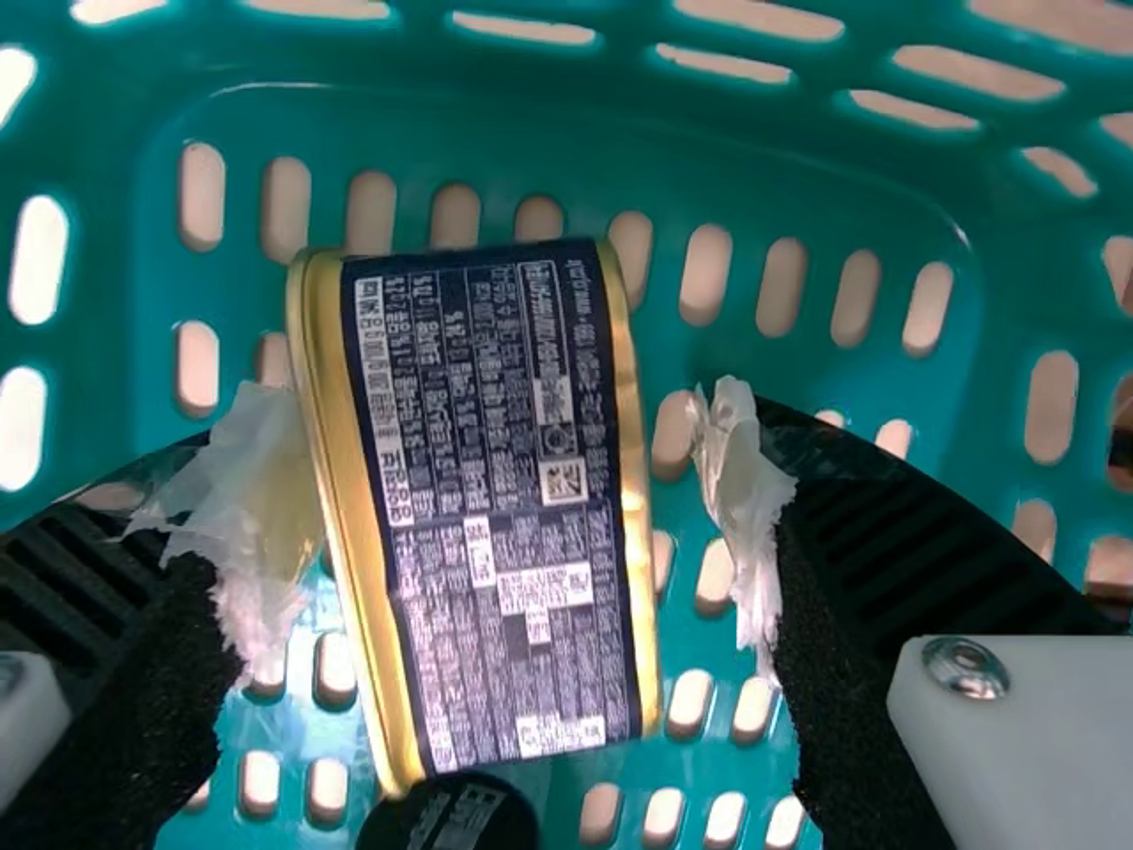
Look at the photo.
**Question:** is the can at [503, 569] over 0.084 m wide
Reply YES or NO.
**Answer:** NO.

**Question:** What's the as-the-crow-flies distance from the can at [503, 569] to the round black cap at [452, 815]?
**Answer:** Around 0.077 m.

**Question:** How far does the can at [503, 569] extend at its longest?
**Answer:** Probably 0.085 m.

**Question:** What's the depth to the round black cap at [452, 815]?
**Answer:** Close to 0.149 m.

